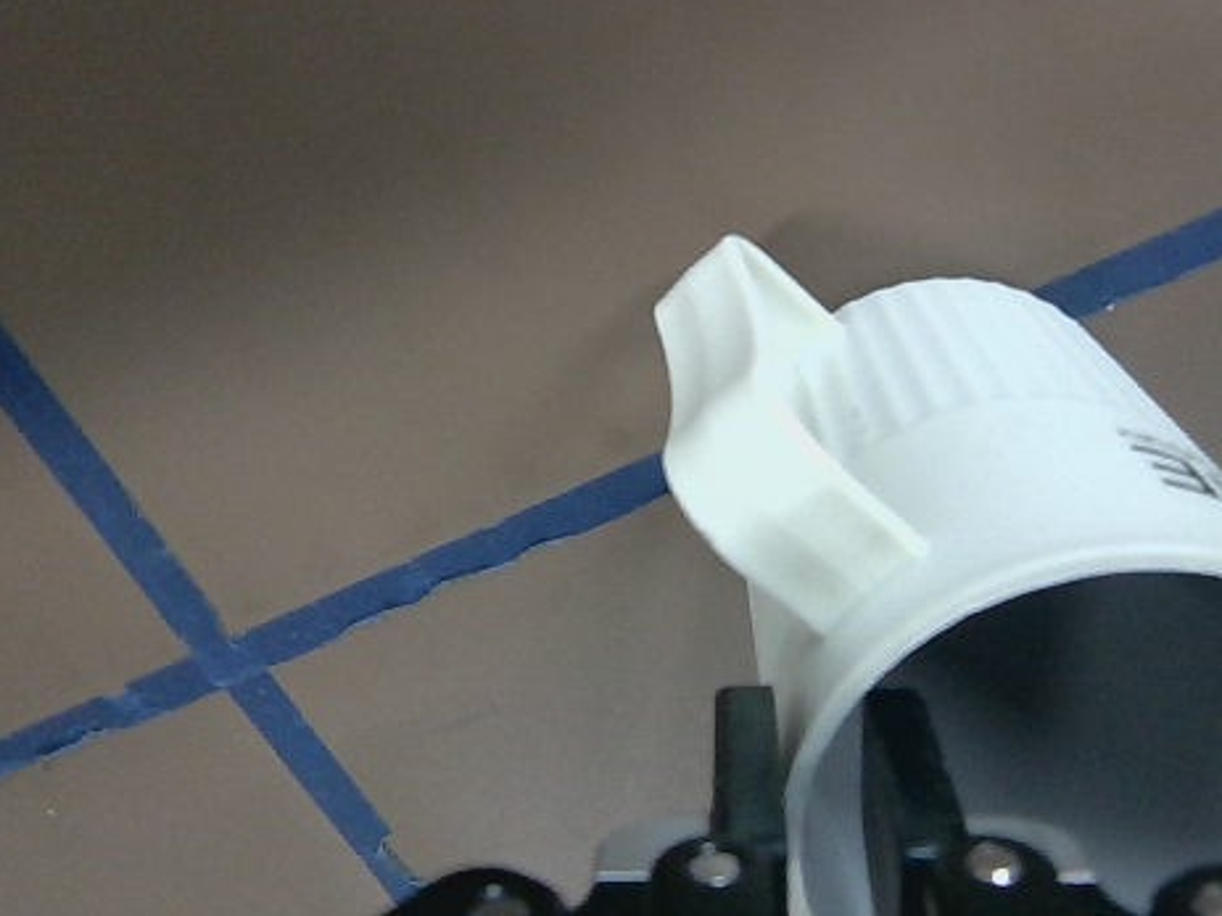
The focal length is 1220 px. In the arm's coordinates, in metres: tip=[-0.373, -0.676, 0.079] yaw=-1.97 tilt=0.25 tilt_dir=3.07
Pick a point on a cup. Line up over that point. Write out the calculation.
Cup: pixel (959, 510)
Going straight down, the gripper lands at: (817, 771)
Error right in the picture: about 0.017 m
Error up in the picture: about 0.037 m
Picture right, in the arm's axes = (cos(yaw), sin(yaw)) = (cos(-1.97), sin(-1.97)) = (-0.389, -0.921)
Picture up, in the arm's axes = (-sin(yaw), cos(yaw)) = (0.921, -0.389)
Move = error right * picture right + error up * picture up = 0.017 * (-0.389, -0.921) + 0.037 * (0.921, -0.389) = (0.027, -0.030) m
Goal = tip + move = (-0.373, -0.676) + (0.027, -0.030) = (-0.346, -0.706) m
Length of the move = sqrt(0.027^2 + (-0.030)^2) = 0.040 m
Lined up to begin with (within 0.02 m)? 0.040 >= 0.02, so no
